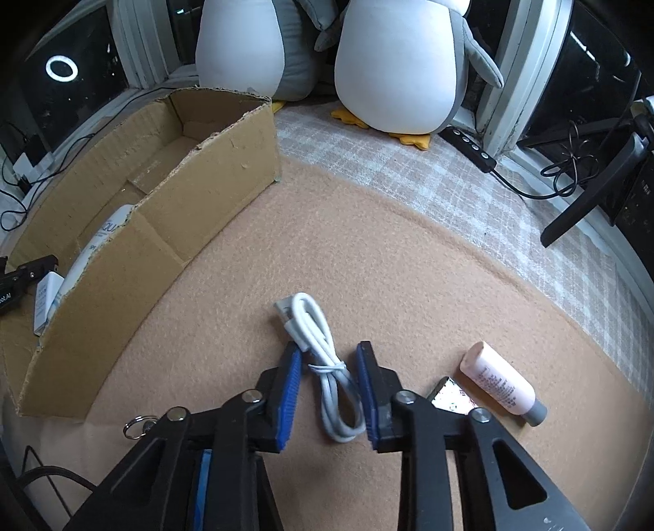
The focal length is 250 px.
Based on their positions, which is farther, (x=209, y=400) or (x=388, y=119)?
(x=388, y=119)

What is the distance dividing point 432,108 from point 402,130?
3.8 cm

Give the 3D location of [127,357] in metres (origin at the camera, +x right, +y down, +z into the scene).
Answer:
(-0.130, 0.048, 0.120)

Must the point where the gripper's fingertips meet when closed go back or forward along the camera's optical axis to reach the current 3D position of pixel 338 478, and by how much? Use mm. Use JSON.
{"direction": "back", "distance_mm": 30}

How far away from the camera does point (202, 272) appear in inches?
5.75

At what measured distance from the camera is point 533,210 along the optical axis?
18.3cm

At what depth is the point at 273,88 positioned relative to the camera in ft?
0.68

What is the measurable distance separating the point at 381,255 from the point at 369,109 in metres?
0.14

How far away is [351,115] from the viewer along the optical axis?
0.703ft

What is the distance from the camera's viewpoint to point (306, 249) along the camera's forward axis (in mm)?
153

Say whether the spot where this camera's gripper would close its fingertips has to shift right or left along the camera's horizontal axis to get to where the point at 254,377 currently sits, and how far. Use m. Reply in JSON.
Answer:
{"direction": "left", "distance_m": 0.039}

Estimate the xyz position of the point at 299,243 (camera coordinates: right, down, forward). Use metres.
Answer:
(-0.018, -0.025, 0.155)

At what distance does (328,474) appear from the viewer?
100mm

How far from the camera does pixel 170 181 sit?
0.314ft

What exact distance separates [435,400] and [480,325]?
0.191ft

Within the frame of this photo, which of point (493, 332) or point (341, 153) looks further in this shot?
point (341, 153)

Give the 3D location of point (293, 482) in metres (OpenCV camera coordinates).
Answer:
(-0.017, 0.100, 0.098)

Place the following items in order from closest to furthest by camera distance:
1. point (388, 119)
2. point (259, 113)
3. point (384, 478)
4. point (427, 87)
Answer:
1. point (384, 478)
2. point (259, 113)
3. point (427, 87)
4. point (388, 119)

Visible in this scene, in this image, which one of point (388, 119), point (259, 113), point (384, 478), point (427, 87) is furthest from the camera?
point (388, 119)

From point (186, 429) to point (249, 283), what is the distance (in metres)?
0.10

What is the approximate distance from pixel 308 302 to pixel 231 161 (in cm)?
9.1

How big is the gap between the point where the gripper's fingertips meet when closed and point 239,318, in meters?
0.05

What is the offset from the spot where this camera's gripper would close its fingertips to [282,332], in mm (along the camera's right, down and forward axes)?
(-25, -11, 3)

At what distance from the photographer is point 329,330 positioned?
126 millimetres

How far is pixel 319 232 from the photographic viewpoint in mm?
159

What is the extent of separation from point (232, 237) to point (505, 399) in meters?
0.19
